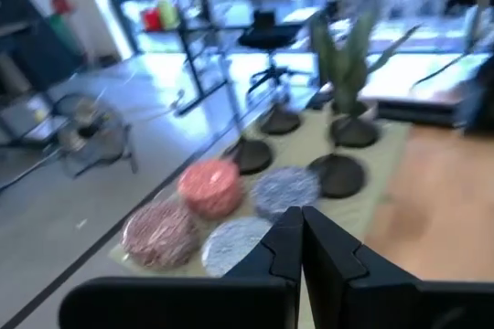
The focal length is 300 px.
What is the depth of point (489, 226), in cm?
39.7
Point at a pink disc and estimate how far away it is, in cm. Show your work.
Pixel: (209, 185)
Edges: (180, 195), (240, 184)
Apparent size = √((240 − 180)² + (195 − 184)²) = 61 px
Real size ≈ 5.8 cm
Depth = focal length × real size ÷ apparent size = 300 × 5.8 ÷ 61 = 28.5 cm
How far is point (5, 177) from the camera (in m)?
2.40
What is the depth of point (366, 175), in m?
0.31
